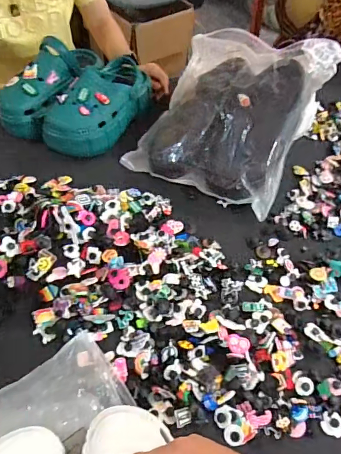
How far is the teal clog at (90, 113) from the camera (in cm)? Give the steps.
Endpoints: (133, 59), (51, 149)
Physical span ≈ 23.8 cm
Span in pixels = √((133 − 51)² + (149 − 59)²) = 122 px
Focal length ≈ 400 px
Distance = focal length × physical span / span in pixels = 400 × 23.8 / 122 = 78.0 cm
